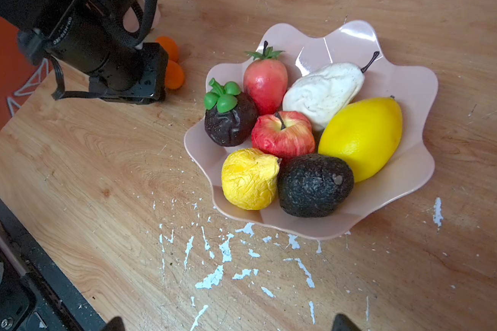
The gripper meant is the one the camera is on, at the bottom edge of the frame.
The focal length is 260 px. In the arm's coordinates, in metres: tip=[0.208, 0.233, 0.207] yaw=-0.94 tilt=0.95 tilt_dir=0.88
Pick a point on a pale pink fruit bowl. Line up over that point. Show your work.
Pale pink fruit bowl: pixel (350, 44)
Spot straight below the gripper: (288, 316)
Offset right in the picture ≈ 0.107 m
Offset up in the picture ≈ 0.265 m
Picture right, in the arm's axes = (cos(yaw), sin(yaw)) = (cos(-0.94), sin(-0.94)) = (0.590, -0.808)
Picture up, in the arm's axes = (-sin(yaw), cos(yaw)) = (0.808, 0.590)
Move = offset right * picture right + offset up * picture up = 0.107 * (0.590, -0.808) + 0.265 * (0.808, 0.590) = (0.277, 0.070) m
New position = tip + move = (0.208, 0.233) + (0.277, 0.070) = (0.485, 0.303) m
Distance to move = sqrt(0.277^2 + 0.070^2) = 0.286 m
Lined up before moving (within 0.02 m)? 0.286 >= 0.02, so no
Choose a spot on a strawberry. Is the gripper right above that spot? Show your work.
Strawberry: pixel (266, 74)
Spot straight below the gripper: (288, 316)
Offset right in the picture ≈ 0.011 m (measured in the arm's xy plane; from this camera angle, the point appears left of the landing spot)
Offset up in the picture ≈ 0.229 m
Picture right, in the arm's axes = (cos(yaw), sin(yaw)) = (cos(-0.94), sin(-0.94)) = (0.590, -0.808)
Picture up, in the arm's axes = (-sin(yaw), cos(yaw)) = (0.808, 0.590)
Move = offset right * picture right + offset up * picture up = 0.011 * (0.590, -0.808) + 0.229 * (0.808, 0.590) = (0.192, 0.126) m
New position = tip + move = (0.208, 0.233) + (0.192, 0.126) = (0.400, 0.359) m
Distance to move = sqrt(0.192^2 + 0.126^2) = 0.230 m
Lined up (within 0.02 m)? 0.230 >= 0.02, so no
